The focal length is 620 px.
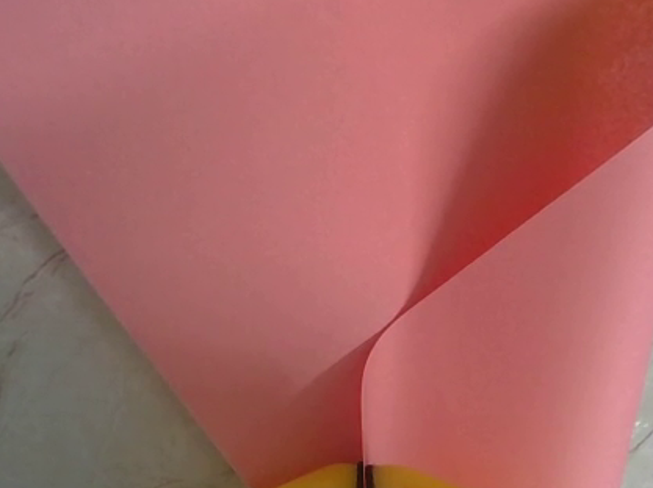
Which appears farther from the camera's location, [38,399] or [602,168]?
[602,168]

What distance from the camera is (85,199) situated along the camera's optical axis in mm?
74

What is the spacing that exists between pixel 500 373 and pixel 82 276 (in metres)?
0.067

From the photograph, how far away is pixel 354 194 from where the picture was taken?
88 millimetres

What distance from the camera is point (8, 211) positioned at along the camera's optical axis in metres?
0.072

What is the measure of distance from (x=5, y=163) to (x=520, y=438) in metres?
0.089

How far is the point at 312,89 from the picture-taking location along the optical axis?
0.084 meters

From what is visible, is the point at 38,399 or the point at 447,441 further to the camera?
the point at 447,441

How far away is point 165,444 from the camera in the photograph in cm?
8.2

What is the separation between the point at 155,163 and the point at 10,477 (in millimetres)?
42

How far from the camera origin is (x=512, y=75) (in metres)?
0.098

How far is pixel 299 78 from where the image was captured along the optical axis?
0.274ft

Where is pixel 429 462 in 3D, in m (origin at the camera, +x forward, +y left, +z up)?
(0.097, -0.017, -0.035)

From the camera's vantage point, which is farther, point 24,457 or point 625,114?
point 625,114

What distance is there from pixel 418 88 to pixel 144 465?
0.214 feet

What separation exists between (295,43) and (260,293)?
1.32 inches

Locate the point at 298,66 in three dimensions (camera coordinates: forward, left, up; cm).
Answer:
(8.3, 0.4, 2.4)

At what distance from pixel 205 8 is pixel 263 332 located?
4.2 centimetres

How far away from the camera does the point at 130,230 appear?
0.251ft

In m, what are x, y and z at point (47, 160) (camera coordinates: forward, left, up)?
(0.072, 0.032, 0.010)

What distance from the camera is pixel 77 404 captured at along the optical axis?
0.077 m
